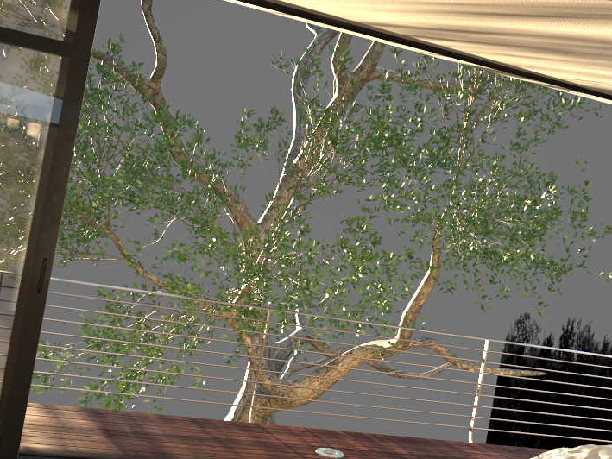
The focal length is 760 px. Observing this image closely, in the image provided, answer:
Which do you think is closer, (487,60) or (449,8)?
(449,8)

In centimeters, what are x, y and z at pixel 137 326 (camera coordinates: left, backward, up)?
(176, -824, -102)

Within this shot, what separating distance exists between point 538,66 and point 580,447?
6.40 feet

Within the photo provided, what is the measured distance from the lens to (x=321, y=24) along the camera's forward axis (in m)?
4.68

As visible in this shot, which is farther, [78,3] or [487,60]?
[487,60]

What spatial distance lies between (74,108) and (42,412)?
192 centimetres

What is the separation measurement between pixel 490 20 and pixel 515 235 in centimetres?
598

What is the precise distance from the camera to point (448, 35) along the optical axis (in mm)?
3564

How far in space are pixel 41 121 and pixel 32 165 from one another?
0.71ft

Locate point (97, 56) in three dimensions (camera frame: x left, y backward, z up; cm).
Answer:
(306, -1166, 257)

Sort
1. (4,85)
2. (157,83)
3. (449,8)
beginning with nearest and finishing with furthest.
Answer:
(449,8) < (4,85) < (157,83)

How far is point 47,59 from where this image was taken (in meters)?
3.80

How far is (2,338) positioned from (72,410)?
114cm

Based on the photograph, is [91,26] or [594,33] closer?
[594,33]

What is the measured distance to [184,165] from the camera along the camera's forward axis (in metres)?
8.34

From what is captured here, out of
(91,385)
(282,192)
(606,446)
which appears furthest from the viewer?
(282,192)

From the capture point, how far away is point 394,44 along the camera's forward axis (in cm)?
482

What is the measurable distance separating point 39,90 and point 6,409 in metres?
1.55

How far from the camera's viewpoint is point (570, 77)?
159 inches

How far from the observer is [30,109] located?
379cm

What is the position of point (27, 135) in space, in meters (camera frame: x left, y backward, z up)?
(1.33, -3.80, 0.45)

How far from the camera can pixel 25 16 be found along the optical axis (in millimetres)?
3766

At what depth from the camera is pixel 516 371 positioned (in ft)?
42.0
